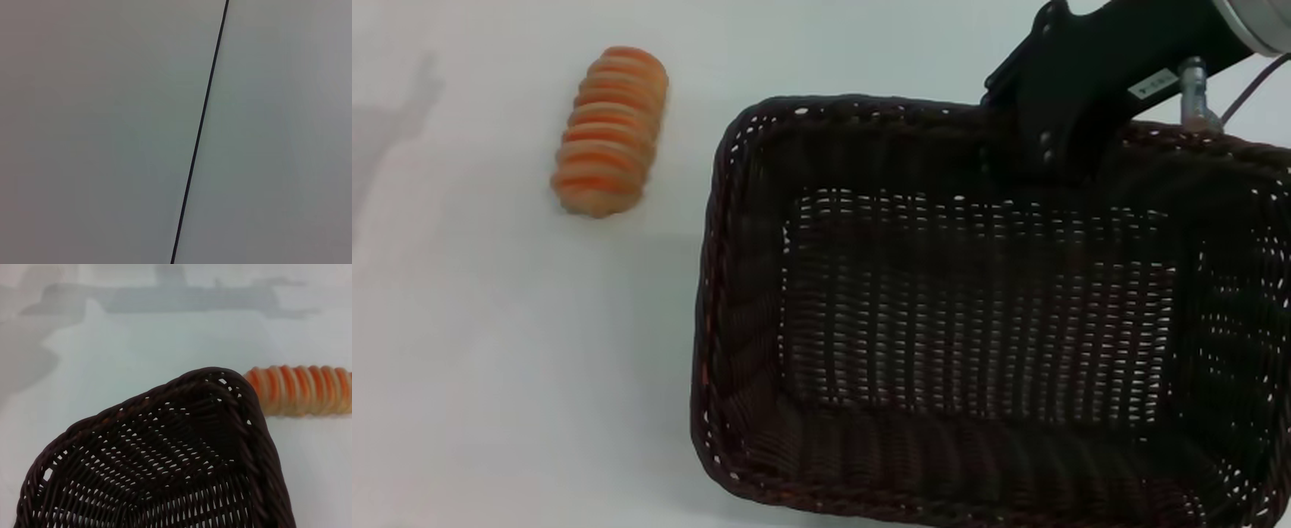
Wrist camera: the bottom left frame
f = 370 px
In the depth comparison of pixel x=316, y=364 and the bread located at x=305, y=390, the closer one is the bread located at x=305, y=390.
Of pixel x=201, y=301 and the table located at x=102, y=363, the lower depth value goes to the table located at x=102, y=363.
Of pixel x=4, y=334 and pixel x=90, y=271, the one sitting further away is pixel x=90, y=271.
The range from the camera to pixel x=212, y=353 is 48.2 cm.
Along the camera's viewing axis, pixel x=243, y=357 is 48.3 cm out.
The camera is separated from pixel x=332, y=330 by 53.1 cm.
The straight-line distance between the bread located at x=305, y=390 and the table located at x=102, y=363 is 23.8 cm.
